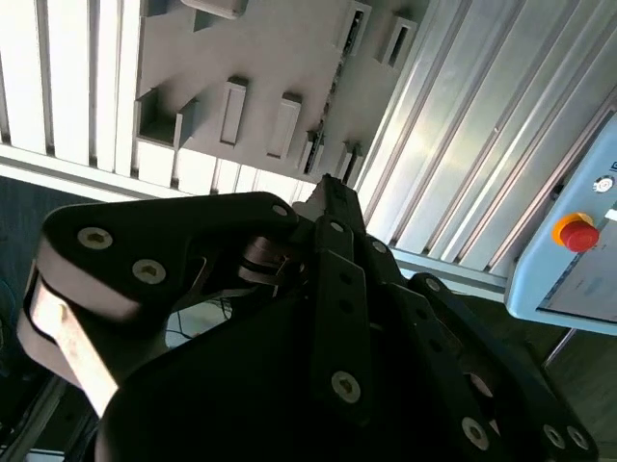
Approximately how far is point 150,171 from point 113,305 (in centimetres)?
33.6

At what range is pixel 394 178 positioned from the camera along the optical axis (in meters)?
0.377

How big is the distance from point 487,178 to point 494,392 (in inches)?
12.58

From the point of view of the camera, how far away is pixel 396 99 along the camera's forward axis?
335 mm

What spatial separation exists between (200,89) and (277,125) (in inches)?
2.85

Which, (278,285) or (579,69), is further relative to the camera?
(579,69)

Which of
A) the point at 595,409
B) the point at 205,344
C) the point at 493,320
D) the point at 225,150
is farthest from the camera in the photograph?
the point at 595,409

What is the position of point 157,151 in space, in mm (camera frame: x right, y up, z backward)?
(-144, 73, -364)

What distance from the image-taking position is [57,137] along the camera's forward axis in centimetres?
35.7

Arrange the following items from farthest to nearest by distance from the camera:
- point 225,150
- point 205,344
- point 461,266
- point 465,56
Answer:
point 461,266 → point 225,150 → point 465,56 → point 205,344

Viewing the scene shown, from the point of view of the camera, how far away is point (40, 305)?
0.262ft

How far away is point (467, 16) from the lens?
300mm

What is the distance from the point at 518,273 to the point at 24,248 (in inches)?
66.58

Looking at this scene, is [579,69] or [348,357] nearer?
[348,357]

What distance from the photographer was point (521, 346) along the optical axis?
1624 mm

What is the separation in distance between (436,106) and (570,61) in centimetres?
11.3

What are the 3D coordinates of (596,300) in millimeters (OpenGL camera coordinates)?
(320, -81, -418)

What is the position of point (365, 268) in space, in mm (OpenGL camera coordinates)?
(18, -13, -121)

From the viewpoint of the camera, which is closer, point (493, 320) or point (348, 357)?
point (348, 357)

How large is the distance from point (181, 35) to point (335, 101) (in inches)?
5.34

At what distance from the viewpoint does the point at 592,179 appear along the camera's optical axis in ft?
1.111

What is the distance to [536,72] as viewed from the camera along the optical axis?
0.322 metres

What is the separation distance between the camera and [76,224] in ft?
0.253
